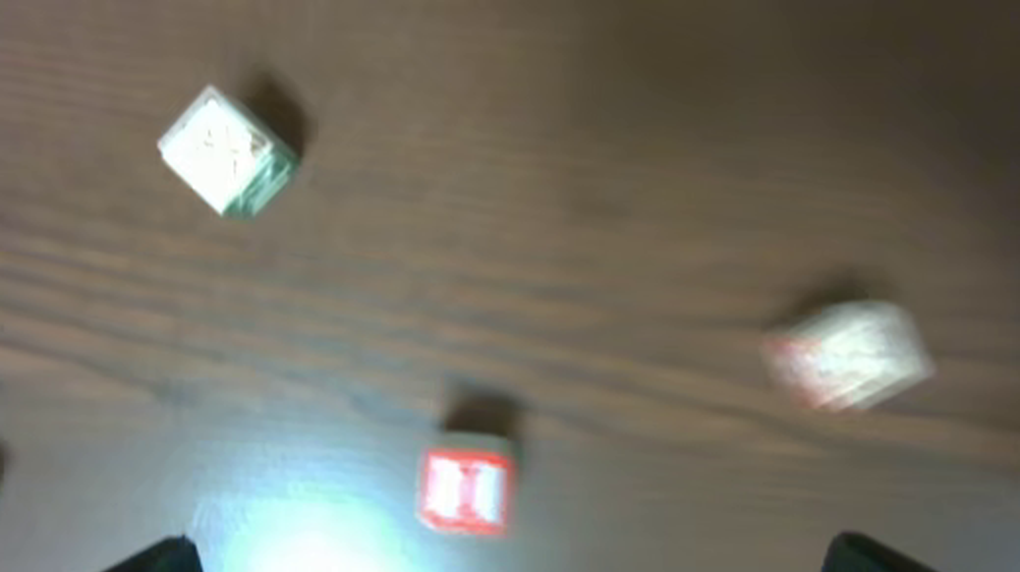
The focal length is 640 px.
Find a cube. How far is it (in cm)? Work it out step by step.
Pixel: (221, 148)
Endpoints: (197, 190), (258, 122)
Size in the image = √((258 - 197)² + (190 - 122)²) = 91 px
Physical size ≈ 3.3 cm
Depth = focal length · physical size / size in the image = 640 · 3.3 / 91 = 23.2 cm
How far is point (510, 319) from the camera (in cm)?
26.5
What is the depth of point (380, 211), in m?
0.260
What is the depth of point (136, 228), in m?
0.259
